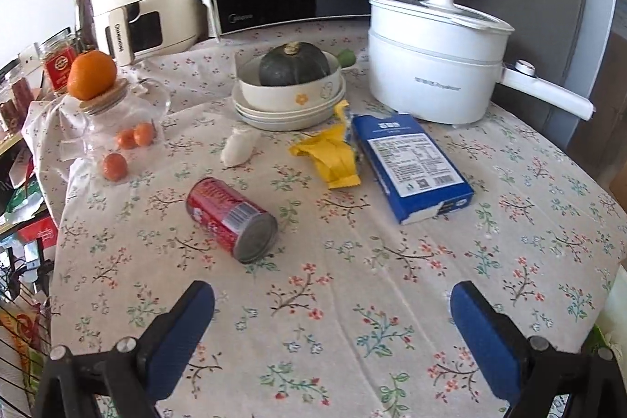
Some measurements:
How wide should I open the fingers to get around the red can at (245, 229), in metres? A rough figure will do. about 0.04 metres
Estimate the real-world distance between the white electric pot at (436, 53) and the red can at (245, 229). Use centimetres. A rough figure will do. about 31 centimetres
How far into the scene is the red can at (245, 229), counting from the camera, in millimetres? about 217 millimetres
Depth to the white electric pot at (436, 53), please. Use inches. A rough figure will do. about 12 inches
